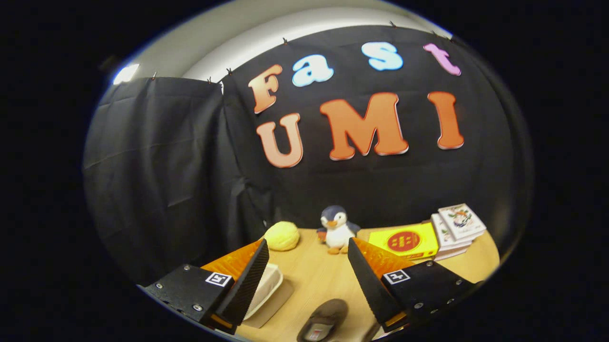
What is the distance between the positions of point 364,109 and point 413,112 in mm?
233

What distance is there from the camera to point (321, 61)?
1.987ft

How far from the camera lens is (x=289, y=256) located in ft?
1.95

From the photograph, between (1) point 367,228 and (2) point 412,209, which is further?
(1) point 367,228

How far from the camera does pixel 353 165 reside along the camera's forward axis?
2.428 feet

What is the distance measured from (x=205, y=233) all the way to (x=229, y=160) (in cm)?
61.8

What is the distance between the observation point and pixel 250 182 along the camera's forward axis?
3.669 ft

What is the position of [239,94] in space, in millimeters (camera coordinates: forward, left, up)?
(945, 536, 729)

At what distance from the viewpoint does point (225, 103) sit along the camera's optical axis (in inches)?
40.44

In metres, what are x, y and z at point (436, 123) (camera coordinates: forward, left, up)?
(0.482, -0.571, 0.278)

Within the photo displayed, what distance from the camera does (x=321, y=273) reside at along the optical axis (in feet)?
1.51

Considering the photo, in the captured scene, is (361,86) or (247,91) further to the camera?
(247,91)

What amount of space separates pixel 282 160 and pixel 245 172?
36.6 centimetres

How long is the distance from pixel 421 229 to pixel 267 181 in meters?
1.00

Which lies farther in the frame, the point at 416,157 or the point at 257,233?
the point at 257,233

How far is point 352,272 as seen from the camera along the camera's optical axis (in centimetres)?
43.4

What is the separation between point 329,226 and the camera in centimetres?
58.1
